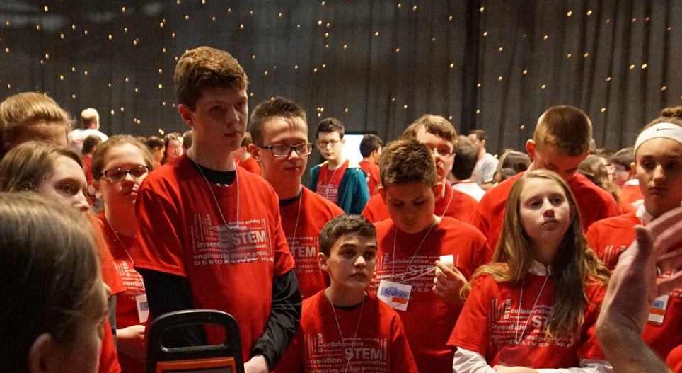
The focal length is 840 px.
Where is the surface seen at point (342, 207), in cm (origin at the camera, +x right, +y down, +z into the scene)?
(0, 13, 509)

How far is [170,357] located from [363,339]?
130cm

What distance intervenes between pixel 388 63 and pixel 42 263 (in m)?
10.7

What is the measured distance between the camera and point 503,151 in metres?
10.5

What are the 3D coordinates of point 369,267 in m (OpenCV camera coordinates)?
(0.10, 0.28, 2.91)

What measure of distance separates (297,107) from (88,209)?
1386mm

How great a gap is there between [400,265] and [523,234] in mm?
632

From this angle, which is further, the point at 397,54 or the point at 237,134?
the point at 397,54

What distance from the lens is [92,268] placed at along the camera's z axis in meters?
0.94

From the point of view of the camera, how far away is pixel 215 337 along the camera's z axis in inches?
96.0

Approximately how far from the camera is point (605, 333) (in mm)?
1255

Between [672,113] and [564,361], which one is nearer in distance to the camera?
[564,361]

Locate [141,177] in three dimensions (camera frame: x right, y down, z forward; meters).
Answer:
(-0.75, -0.03, 3.13)

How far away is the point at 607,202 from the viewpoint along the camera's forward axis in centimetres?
377

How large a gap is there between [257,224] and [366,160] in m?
5.07

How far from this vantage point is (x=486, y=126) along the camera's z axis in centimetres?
1080

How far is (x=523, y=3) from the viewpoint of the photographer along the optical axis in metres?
10.5

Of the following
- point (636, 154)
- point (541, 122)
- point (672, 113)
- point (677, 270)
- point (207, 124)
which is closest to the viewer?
point (677, 270)

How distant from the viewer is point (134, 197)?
298cm

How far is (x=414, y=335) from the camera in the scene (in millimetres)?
3216

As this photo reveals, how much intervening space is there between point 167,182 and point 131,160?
0.57 meters

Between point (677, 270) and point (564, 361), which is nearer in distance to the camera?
point (677, 270)

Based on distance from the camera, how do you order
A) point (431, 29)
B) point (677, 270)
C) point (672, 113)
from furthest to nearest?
1. point (431, 29)
2. point (672, 113)
3. point (677, 270)
